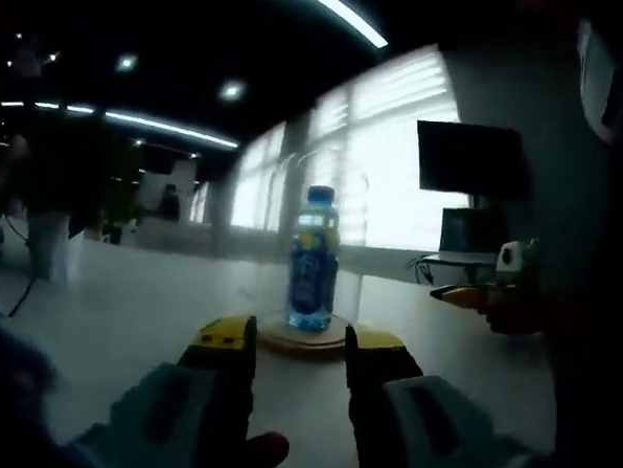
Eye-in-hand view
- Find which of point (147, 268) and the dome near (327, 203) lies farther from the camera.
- point (147, 268)
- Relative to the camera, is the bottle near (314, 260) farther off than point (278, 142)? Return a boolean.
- false
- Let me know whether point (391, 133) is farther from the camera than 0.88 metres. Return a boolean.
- true
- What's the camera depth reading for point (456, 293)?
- 0.23 metres
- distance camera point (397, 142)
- 1.60 metres
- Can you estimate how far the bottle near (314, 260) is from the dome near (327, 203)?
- 0.08 metres
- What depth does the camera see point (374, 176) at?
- 1.75 metres
